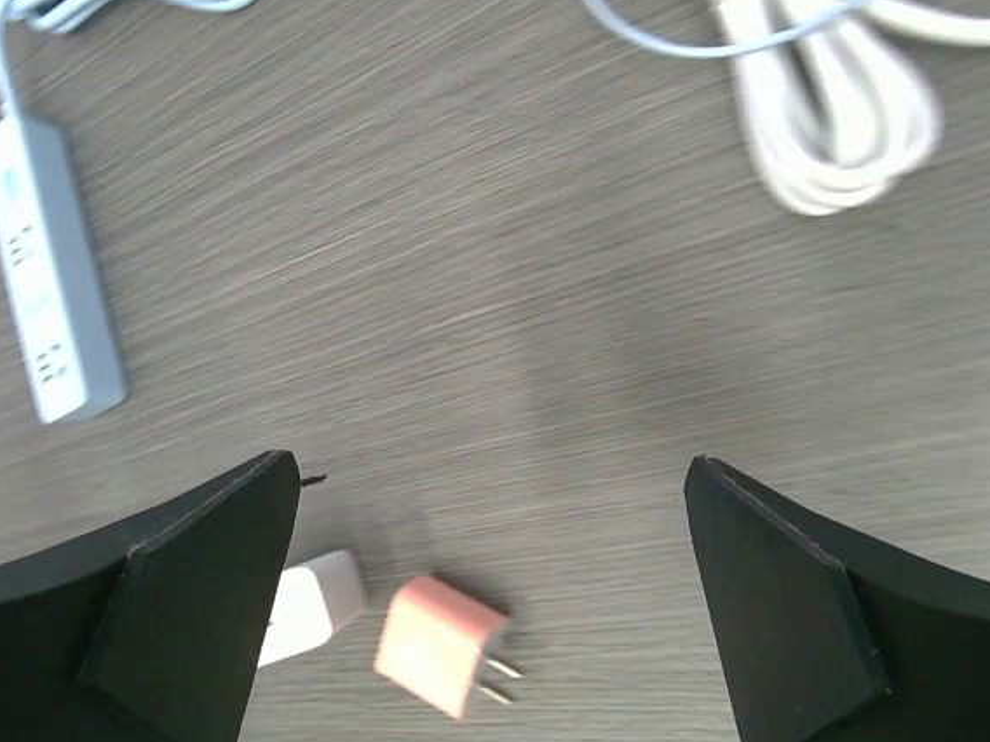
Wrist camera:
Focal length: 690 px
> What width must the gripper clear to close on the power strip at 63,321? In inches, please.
2.0
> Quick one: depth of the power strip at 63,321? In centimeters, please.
36.5
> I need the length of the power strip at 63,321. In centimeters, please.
17.6
